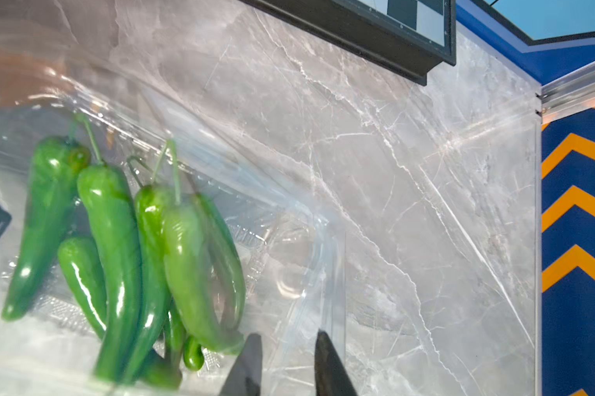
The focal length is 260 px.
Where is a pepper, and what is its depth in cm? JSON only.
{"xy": [59, 156], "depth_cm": 13.0}
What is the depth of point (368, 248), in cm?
24.0
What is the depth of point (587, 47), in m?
0.37
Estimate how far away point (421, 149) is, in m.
0.28
